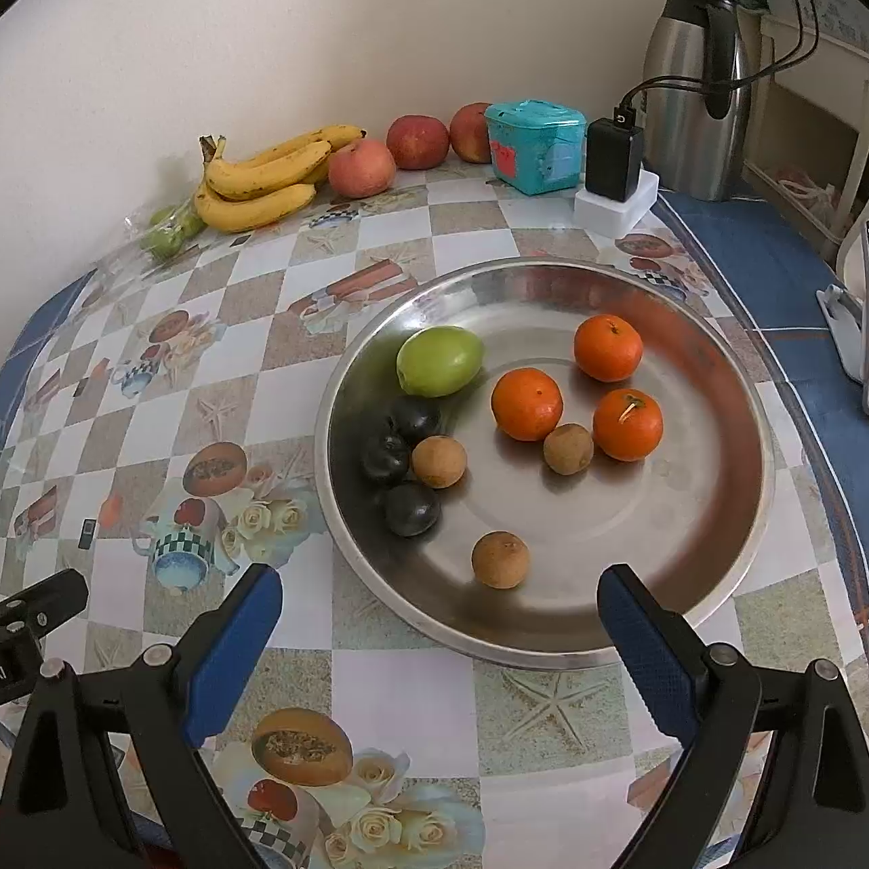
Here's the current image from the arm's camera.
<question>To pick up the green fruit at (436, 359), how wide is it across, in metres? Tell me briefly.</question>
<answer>Looks like 0.048 metres.</answer>
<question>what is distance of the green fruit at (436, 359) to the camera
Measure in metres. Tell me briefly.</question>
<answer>Close to 0.218 metres.</answer>
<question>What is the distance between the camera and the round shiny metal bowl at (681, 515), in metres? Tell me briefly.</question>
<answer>Depth: 0.185 metres.</answer>
